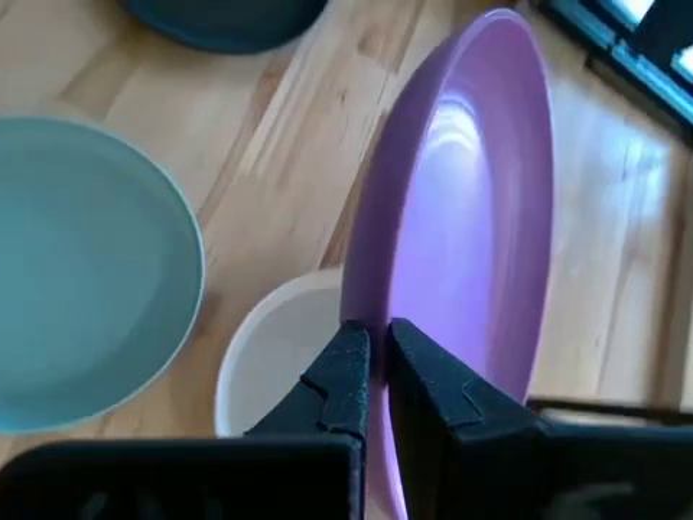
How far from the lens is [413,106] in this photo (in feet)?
0.364

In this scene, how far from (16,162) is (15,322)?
0.326 ft

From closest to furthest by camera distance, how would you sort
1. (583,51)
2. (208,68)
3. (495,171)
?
(495,171) < (208,68) < (583,51)

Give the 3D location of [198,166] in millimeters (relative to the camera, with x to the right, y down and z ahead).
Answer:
(-107, -67, 337)

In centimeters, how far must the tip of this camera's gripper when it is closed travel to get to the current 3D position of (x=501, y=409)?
4.6

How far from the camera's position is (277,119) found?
370 millimetres

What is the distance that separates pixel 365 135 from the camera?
40.2cm

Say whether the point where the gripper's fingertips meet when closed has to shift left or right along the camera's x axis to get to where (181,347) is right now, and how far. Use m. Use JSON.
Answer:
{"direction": "left", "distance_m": 0.112}

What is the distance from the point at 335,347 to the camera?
8.8 centimetres

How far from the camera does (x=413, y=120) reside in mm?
109

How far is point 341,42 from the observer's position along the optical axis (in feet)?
1.337

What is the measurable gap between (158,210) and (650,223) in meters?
0.530

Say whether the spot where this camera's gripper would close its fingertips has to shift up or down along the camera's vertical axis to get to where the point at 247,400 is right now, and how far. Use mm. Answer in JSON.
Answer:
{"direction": "down", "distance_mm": 78}

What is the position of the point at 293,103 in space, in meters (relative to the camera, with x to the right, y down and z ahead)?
(-0.043, -0.126, 0.378)

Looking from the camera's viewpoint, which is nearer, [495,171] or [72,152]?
[495,171]

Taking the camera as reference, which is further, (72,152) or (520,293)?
(72,152)

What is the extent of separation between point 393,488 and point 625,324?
1.580 feet

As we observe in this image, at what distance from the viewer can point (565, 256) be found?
18.81 inches

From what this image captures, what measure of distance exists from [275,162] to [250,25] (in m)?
0.109

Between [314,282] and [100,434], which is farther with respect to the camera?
[314,282]

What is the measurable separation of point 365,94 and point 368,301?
1.129 ft

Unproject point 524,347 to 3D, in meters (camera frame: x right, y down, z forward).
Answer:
(0.081, 0.040, 0.216)

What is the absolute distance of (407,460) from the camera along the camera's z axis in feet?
0.265

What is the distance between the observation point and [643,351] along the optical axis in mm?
504

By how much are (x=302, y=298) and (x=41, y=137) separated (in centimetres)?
20.1

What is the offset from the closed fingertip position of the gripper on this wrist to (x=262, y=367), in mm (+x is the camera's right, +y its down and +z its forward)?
(-67, 57, 220)

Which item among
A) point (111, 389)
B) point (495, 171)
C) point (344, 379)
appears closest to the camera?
point (344, 379)
